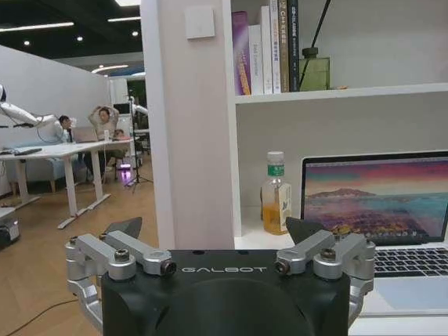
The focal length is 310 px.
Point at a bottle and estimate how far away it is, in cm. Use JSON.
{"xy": [276, 191], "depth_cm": 74.6}
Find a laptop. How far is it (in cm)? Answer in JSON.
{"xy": [81, 134], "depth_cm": 431.7}
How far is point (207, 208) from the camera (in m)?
1.020
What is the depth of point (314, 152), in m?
0.953
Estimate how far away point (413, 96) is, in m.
0.908
